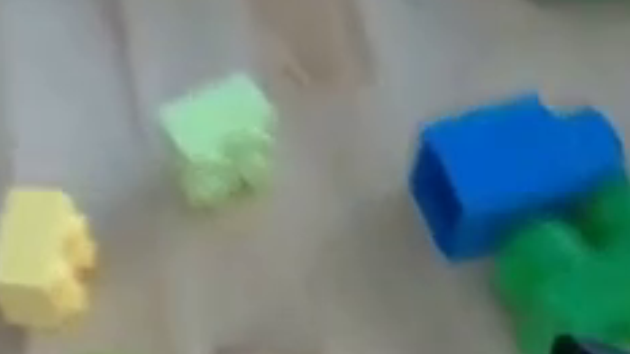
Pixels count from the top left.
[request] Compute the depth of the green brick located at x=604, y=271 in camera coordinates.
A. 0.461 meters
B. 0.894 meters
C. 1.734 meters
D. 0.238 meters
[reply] D. 0.238 meters
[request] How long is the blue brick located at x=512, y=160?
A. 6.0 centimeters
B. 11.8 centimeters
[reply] A. 6.0 centimeters
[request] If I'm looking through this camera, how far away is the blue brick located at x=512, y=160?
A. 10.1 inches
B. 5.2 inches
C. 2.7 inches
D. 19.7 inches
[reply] A. 10.1 inches
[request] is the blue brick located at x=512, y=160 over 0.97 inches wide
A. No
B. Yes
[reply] B. Yes
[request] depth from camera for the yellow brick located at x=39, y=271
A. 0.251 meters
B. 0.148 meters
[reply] A. 0.251 meters
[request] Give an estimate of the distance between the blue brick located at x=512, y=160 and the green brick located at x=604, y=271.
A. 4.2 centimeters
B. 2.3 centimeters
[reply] A. 4.2 centimeters
